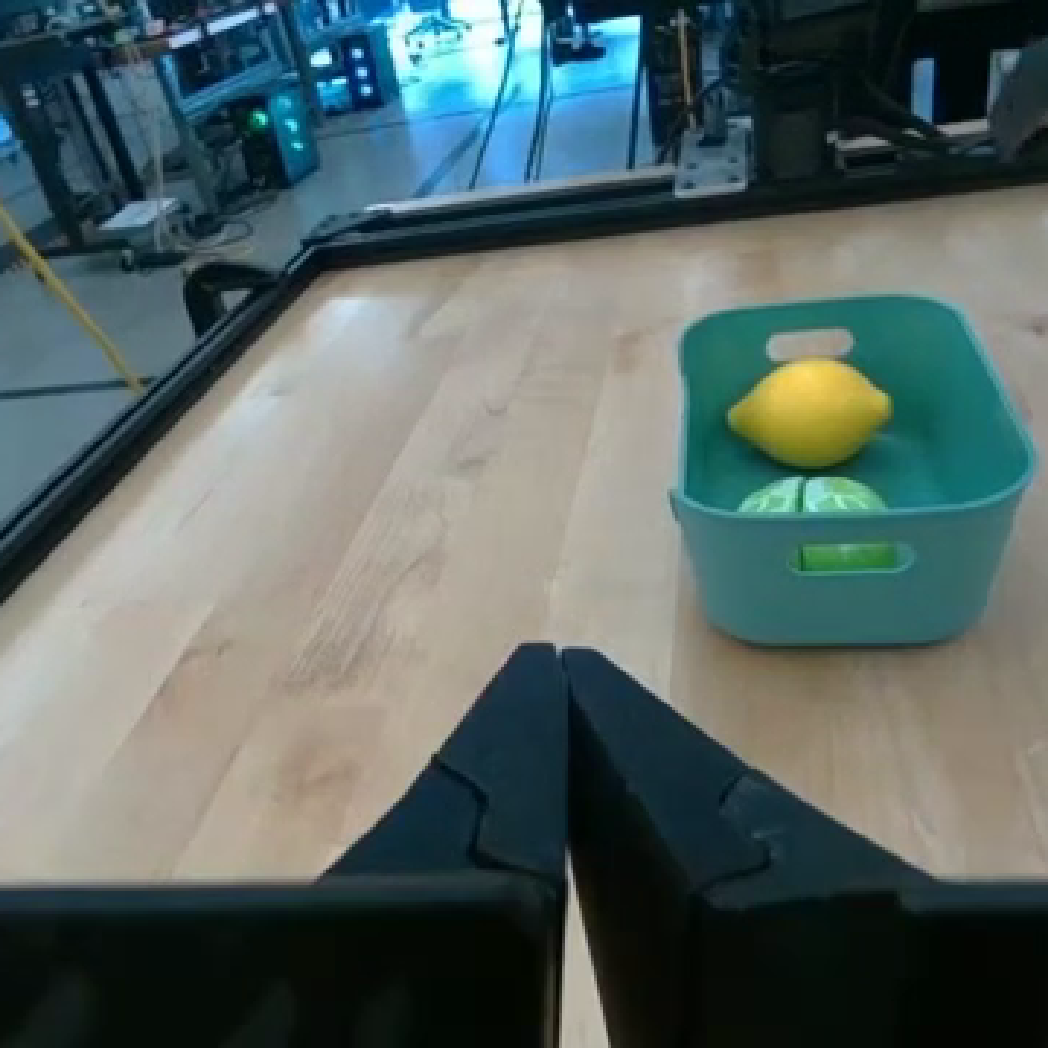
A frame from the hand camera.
Roughly where is the teal tupperware relative to the camera, in cm? Use x right, y up, z backward for the axes and give x, y, z.
=> (17.0, 2.6, -34.1)
Estimate where the lemon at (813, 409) is relative to the camera in 3D, returning x, y, z in cm with axes x right, y up, z backward.
=> (12.4, 4.6, -35.2)
